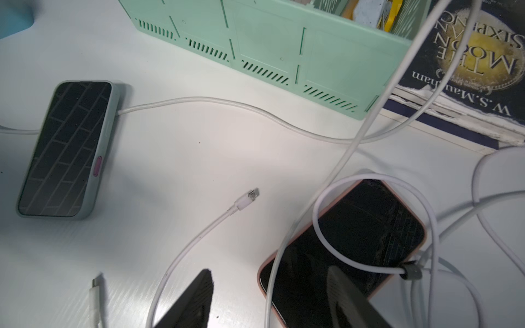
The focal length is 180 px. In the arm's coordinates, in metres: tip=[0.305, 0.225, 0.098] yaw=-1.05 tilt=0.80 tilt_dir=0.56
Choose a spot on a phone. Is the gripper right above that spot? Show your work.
Phone: pixel (63, 175)
Going straight down, the gripper lands at: (269, 259)
Offset right in the image ≈ -0.218 m
Offset up in the image ≈ 0.074 m
Image right, in the arm's axes = (cos(yaw), sin(yaw)) = (cos(-1.05), sin(-1.05)) = (0.498, -0.867)
Image up, in the arm's axes = (-sin(yaw), cos(yaw)) = (0.867, 0.498)
Move = offset right · image right + offset up · image up = -0.218 · (0.498, -0.867) + 0.074 · (0.867, 0.498) = (-0.044, 0.226) m
New position = tip + move = (0.305, 0.225) + (-0.044, 0.226) = (0.261, 0.451) m
Distance to move = √((-0.044)² + 0.226²) = 0.230 m
Lined up (within 0.02 m)? 0.230 ≥ 0.02, so no
